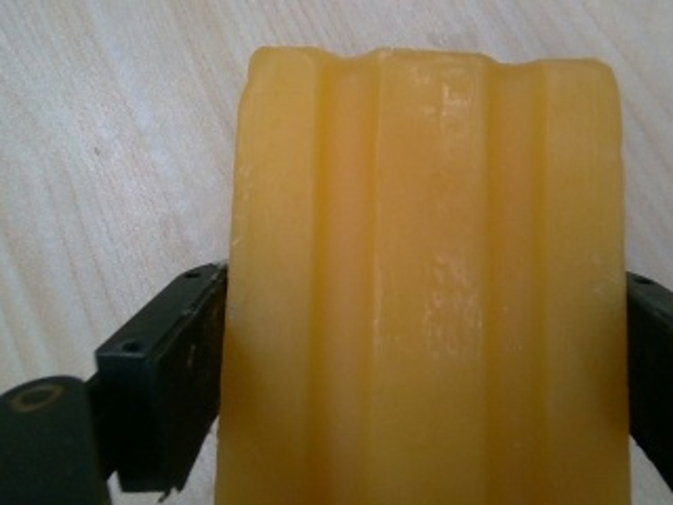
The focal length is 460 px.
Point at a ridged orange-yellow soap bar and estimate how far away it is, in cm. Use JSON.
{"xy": [423, 377], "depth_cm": 7.2}
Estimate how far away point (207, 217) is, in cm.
11.3
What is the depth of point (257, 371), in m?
0.07
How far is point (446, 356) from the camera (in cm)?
7.2
